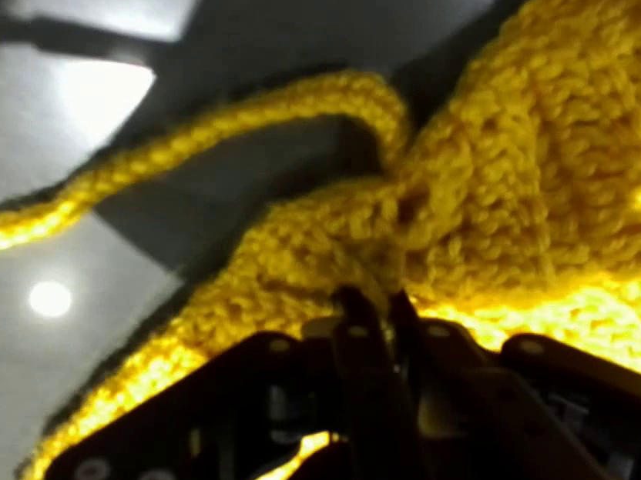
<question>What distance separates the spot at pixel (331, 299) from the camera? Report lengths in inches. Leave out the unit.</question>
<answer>5.9</answer>
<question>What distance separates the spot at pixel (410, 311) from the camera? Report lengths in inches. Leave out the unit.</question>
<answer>5.6</answer>
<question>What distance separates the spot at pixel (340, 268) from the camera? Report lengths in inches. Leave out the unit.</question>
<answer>5.8</answer>
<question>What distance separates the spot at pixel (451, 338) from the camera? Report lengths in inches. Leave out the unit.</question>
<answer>5.0</answer>
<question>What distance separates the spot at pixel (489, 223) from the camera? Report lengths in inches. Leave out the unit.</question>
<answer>5.9</answer>
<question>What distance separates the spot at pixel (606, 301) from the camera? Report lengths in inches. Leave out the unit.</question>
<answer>6.2</answer>
